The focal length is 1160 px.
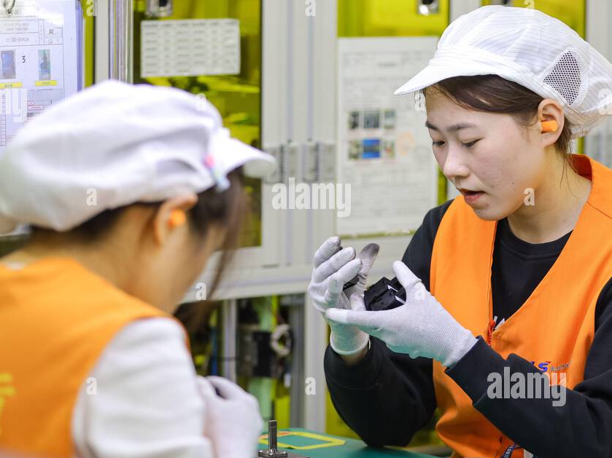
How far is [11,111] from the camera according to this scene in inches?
85.6

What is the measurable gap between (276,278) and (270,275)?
2 cm

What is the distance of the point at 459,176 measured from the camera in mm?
1797

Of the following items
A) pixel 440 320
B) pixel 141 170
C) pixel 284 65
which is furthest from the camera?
pixel 284 65

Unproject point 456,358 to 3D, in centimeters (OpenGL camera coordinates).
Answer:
(21, -18, -165)

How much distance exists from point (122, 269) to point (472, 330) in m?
0.88

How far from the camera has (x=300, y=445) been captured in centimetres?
194

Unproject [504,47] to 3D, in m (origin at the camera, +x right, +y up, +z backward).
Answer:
(0.30, 0.28, -1.78)

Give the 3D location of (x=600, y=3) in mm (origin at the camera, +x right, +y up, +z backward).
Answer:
(898, 689, -3542)

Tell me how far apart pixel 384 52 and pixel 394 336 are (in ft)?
5.64

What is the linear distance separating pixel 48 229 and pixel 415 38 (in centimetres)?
231

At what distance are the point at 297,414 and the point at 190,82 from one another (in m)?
0.99

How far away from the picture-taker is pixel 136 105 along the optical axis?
108 centimetres

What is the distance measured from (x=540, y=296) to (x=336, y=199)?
148cm

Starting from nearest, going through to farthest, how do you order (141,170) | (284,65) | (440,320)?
1. (141,170)
2. (440,320)
3. (284,65)

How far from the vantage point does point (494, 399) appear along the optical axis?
1.61 metres

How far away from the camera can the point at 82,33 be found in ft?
7.34

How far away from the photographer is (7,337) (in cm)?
104

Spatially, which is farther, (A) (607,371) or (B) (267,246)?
(B) (267,246)

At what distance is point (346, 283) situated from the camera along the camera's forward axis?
179 cm

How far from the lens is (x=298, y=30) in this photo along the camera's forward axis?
310 cm

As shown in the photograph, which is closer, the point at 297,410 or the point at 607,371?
the point at 607,371
